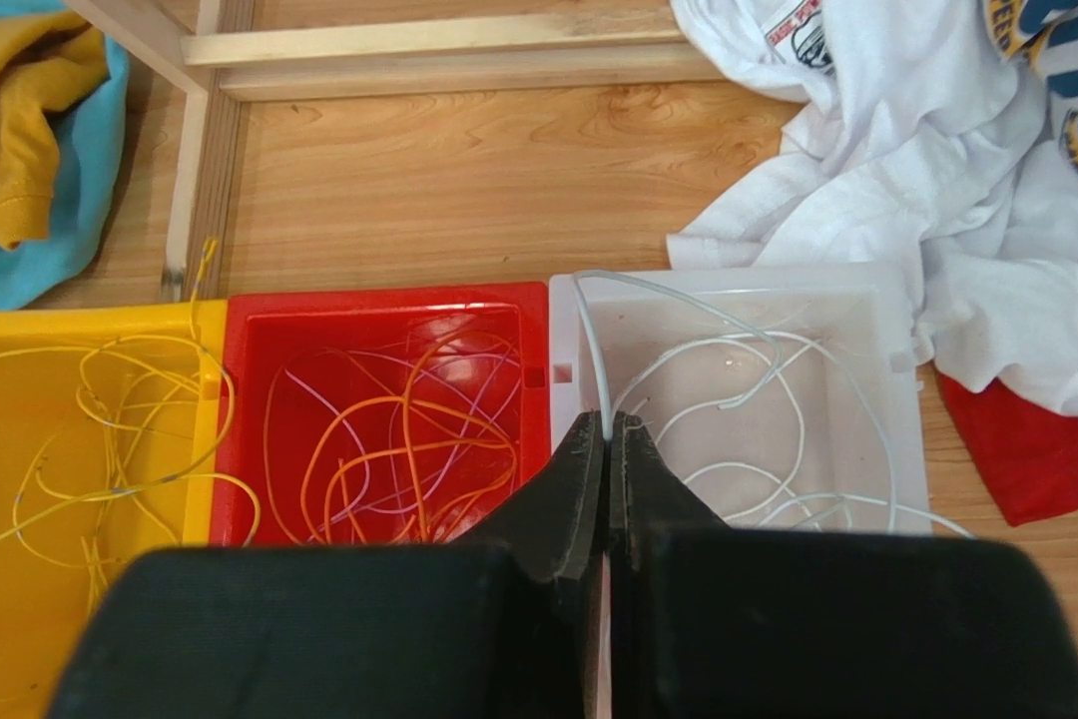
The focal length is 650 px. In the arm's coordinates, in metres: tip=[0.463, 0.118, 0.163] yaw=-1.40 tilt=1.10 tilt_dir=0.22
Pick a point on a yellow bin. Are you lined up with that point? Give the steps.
Yellow bin: at (35, 592)
Going straight down, the gripper lands at: (641, 464)
Gap right in the picture ≈ -0.251 m
Gap up in the picture ≈ -0.053 m
Picture right, in the arm's axes = (cos(yaw), sin(yaw)) = (cos(-1.40), sin(-1.40)) = (0.170, -0.985)
Picture up, in the arm's axes = (-sin(yaw), cos(yaw)) = (0.985, 0.170)
Move = gap right · picture right + gap up · picture up = -0.251 · (0.170, -0.985) + (-0.053) · (0.985, 0.170) = (-0.095, 0.238) m
Goal = tip + move = (0.463, 0.118) + (-0.095, 0.238) = (0.368, 0.356) m
Length of the move = √((-0.095)² + 0.238²) = 0.256 m
Lined up (within 0.02 m)? 0.256 ≥ 0.02, so no
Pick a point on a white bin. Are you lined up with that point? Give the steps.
White bin: at (837, 303)
Going straight down, the gripper lands at: (641, 464)
Gap right in the picture ≈ 0.075 m
Gap up in the picture ≈ 0.052 m
Picture right, in the arm's axes = (cos(yaw), sin(yaw)) = (cos(-1.40), sin(-1.40)) = (0.170, -0.985)
Picture up, in the arm's axes = (-sin(yaw), cos(yaw)) = (0.985, 0.170)
Move = gap right · picture right + gap up · picture up = 0.075 · (0.170, -0.985) + 0.052 · (0.985, 0.170) = (0.064, -0.065) m
Goal = tip + move = (0.463, 0.118) + (0.064, -0.065) = (0.527, 0.053) m
Length of the move = √(0.064² + (-0.065)²) = 0.091 m
Lined up (within 0.02 m)? 0.091 ≥ 0.02, so no
